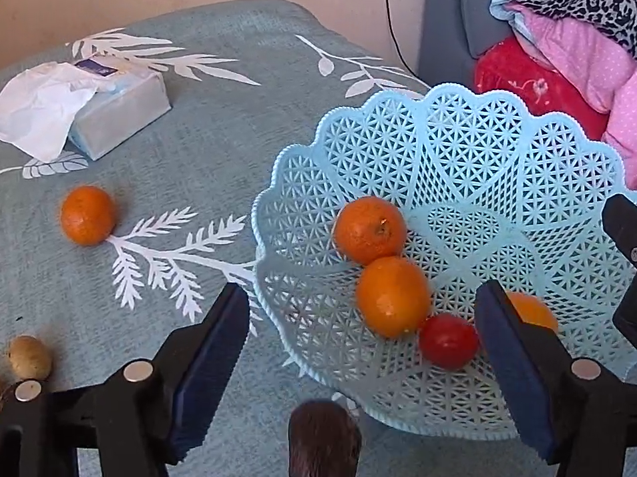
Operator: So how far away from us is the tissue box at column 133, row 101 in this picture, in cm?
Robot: roughly 30 centimeters
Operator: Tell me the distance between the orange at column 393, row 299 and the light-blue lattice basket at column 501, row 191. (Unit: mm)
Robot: roughly 121 millimeters
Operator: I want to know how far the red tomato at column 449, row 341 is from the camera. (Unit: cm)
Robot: roughly 18 centimeters
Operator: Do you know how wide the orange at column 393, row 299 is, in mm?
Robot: roughly 35 millimeters
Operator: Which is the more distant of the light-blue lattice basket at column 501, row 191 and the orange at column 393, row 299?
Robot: the light-blue lattice basket
